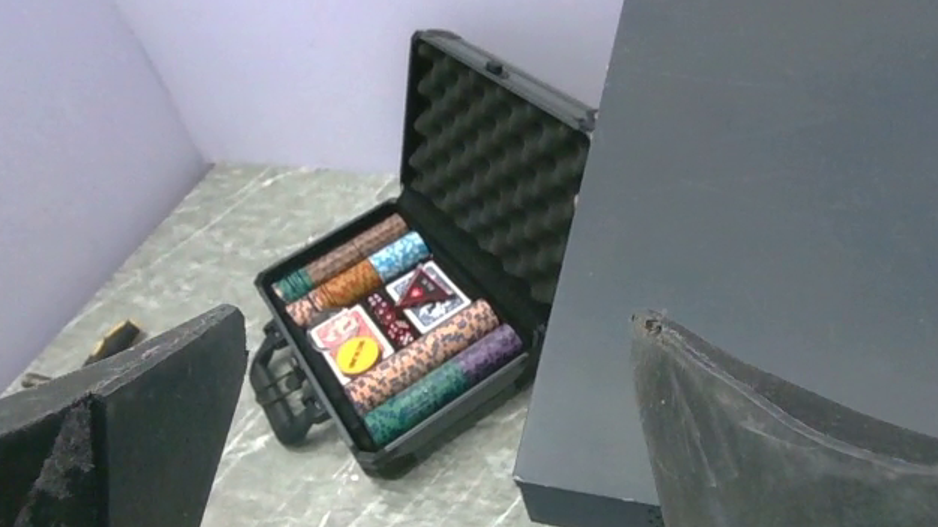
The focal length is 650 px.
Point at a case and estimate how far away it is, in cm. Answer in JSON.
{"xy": [496, 131], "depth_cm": 67.0}
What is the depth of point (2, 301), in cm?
83.7
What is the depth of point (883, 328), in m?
0.29
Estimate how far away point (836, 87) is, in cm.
41.0
